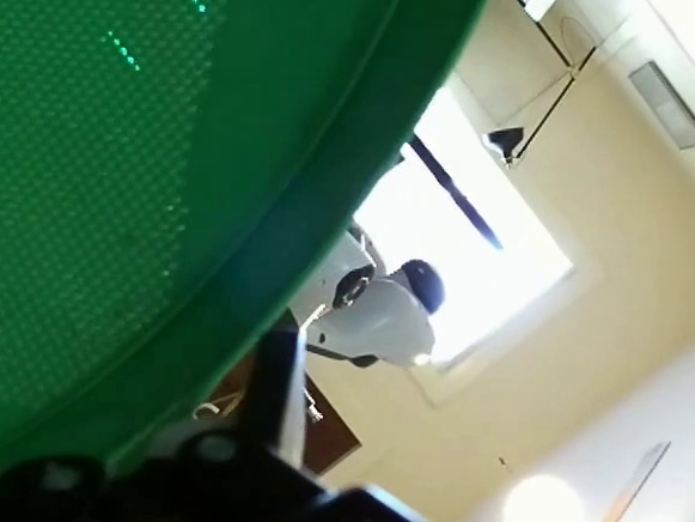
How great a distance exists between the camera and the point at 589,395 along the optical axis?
437.8 cm

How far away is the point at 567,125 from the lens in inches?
184.89

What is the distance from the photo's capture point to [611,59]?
458.1cm

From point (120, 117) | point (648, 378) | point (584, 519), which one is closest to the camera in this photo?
point (120, 117)

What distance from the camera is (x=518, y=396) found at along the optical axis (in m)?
4.39

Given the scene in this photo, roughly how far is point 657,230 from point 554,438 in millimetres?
1225

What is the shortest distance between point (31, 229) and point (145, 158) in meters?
0.04

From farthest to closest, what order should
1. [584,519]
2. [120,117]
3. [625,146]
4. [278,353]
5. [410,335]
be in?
[625,146], [584,519], [410,335], [120,117], [278,353]

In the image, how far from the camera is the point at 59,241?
23.7 cm

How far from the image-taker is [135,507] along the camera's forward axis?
11.1cm

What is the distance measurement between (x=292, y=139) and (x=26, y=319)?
0.09 meters

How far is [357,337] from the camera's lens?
129.8 cm

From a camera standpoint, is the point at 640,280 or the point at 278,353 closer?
the point at 278,353

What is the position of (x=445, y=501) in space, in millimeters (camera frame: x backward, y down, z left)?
(-4283, 1175, -480)

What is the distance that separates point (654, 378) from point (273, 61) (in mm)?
4288

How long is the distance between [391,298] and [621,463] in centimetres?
268.2

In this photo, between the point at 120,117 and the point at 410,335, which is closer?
the point at 120,117

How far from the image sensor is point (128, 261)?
236 millimetres

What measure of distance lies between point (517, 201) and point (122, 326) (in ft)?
14.71

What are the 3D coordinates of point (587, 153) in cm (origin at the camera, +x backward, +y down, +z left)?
(-466.3, -57.3, -128.5)

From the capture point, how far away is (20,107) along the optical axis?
0.24 metres

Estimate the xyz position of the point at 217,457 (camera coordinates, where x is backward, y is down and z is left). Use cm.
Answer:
(-11.3, 2.5, 1.7)

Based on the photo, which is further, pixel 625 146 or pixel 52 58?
pixel 625 146
